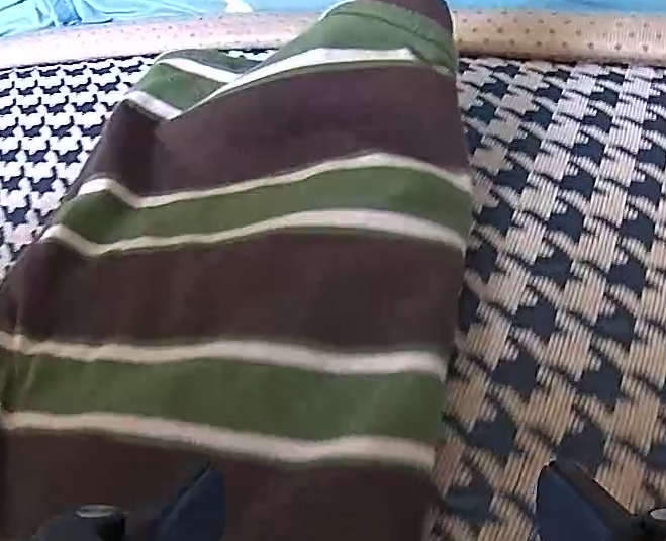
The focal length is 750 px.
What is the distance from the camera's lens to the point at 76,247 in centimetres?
27.0

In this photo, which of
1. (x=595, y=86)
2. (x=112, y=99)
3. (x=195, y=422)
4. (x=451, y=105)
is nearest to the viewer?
(x=195, y=422)

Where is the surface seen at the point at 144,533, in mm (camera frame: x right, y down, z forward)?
(-25, 34, 93)

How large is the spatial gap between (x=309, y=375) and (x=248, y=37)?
0.841ft

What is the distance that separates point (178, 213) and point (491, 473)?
0.15 meters

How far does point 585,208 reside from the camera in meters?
0.25

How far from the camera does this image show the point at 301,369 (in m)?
0.21

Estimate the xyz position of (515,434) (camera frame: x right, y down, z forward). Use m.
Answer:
(0.050, 0.045, 0.198)

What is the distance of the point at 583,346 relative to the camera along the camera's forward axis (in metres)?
0.21

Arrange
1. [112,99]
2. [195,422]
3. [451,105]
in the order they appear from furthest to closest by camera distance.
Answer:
[112,99], [451,105], [195,422]

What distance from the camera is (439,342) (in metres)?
0.21

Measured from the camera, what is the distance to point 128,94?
308 millimetres

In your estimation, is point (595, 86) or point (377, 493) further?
point (595, 86)

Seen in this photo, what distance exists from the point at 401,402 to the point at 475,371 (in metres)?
0.03

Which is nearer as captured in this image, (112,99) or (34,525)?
(34,525)

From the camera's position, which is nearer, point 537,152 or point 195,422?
point 195,422

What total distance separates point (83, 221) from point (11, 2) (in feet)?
1.08

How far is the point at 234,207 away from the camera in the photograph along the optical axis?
26.3 cm

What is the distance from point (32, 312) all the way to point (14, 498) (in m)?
0.07

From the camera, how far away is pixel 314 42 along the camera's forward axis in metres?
0.26

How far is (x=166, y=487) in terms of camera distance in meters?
0.20

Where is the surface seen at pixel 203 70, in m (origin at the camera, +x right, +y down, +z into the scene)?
(-0.057, -0.087, 0.319)

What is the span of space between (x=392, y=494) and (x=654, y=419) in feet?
0.24
